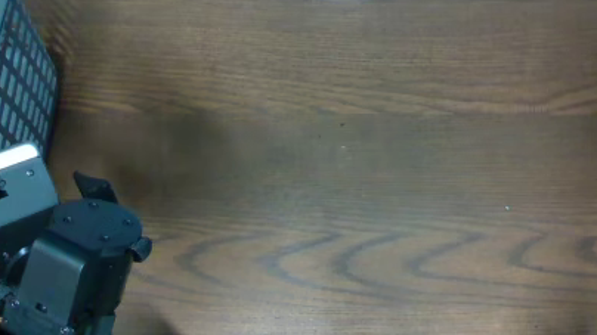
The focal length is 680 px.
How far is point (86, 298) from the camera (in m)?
0.432
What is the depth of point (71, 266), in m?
0.402
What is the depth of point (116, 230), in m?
0.439
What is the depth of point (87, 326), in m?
0.439
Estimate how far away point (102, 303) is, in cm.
44.2
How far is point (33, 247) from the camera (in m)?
0.407
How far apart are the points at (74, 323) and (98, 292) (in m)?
0.024
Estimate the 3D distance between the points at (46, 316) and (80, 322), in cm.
2.7
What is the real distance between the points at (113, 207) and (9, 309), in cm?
9.0
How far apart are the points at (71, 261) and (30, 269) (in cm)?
3.1
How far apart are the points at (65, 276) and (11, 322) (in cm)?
6.1
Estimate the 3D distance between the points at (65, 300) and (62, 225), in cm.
4.7
